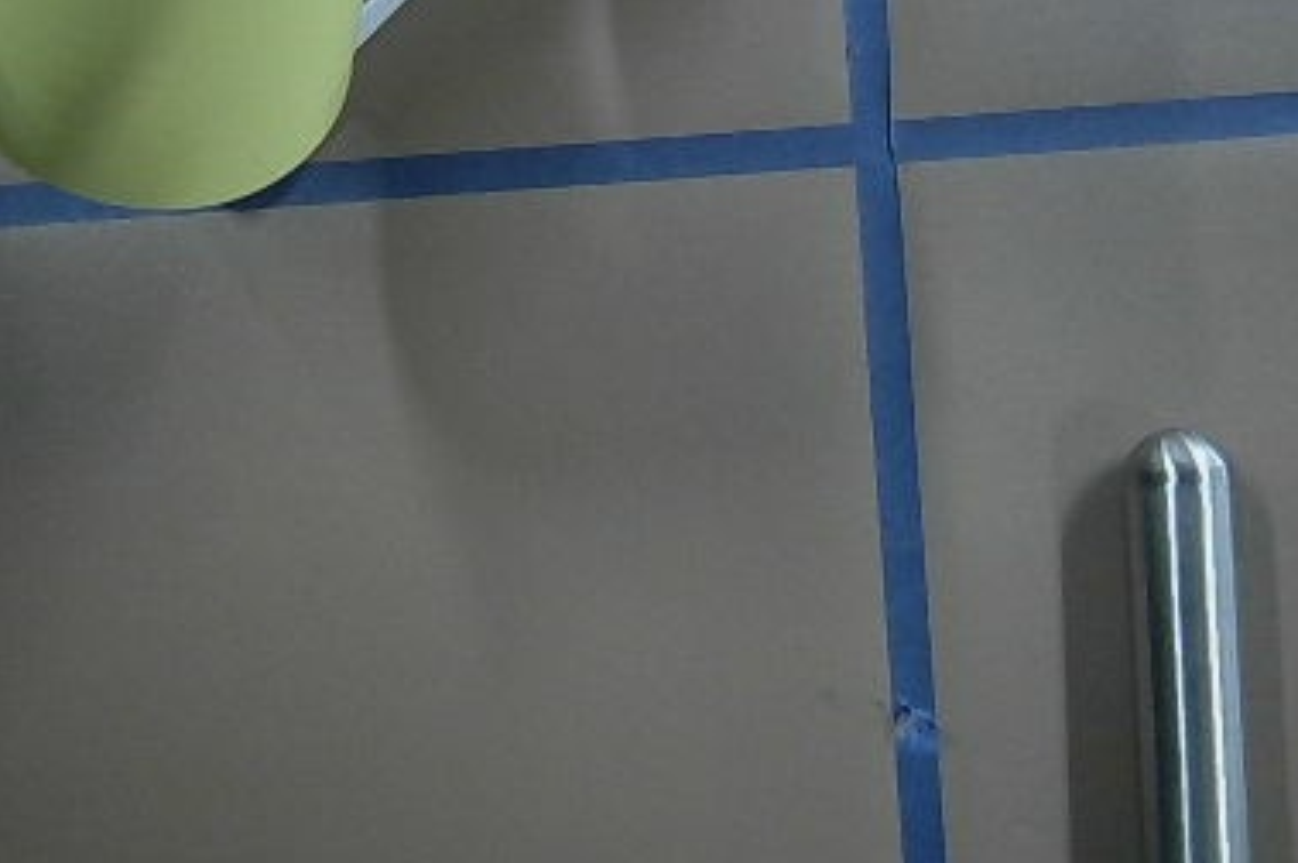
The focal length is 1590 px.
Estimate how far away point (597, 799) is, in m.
0.367
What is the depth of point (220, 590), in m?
0.370
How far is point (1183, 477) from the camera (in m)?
0.347
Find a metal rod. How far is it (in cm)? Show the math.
Pixel: (1179, 511)
Opposite edges: (1157, 818), (1249, 813)
Size in pixels = √((1249 - 1157)² + (818 - 813)²) = 92 px
Physical size ≈ 2.0 cm
Distance = focal length × physical size / size in pixels = 1590 × 2.0 / 92 = 34.6 cm
